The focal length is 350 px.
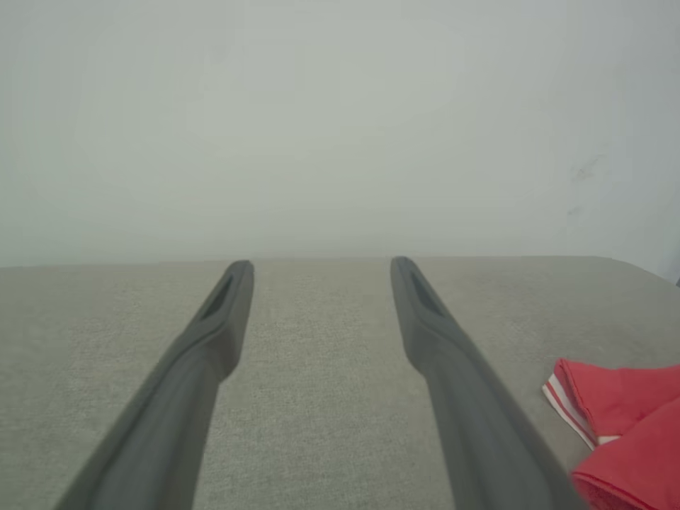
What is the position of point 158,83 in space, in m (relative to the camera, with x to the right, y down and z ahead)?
(-0.262, -0.248, 0.485)

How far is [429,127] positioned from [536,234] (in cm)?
38.1

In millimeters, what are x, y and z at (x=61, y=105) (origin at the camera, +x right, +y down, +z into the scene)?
(-396, -213, 471)

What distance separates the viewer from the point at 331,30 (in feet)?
1.650

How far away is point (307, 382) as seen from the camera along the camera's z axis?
279 mm

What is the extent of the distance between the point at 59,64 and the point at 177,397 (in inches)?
23.46

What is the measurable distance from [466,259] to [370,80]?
0.322 m

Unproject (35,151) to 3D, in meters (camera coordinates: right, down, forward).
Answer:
(-0.451, -0.153, 0.491)

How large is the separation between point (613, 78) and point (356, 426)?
31.49 inches

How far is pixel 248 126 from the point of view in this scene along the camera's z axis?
1.773 feet

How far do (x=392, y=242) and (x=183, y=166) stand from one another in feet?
1.340

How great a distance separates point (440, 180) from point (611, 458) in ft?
1.698

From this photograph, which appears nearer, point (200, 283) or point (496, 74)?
point (200, 283)

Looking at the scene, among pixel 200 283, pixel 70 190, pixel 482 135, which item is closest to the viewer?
pixel 200 283

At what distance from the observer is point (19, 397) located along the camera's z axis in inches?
9.47

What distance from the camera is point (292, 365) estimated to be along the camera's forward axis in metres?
0.293

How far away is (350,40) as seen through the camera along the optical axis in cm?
51.5

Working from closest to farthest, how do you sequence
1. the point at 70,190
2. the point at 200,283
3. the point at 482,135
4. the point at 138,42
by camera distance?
1. the point at 200,283
2. the point at 138,42
3. the point at 70,190
4. the point at 482,135

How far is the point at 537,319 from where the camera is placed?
1.261ft

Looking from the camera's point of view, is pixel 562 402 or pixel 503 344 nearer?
pixel 562 402

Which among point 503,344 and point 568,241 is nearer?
point 503,344

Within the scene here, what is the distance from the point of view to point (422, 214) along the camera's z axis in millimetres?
689

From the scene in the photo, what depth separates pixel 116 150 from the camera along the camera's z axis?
20.29 inches
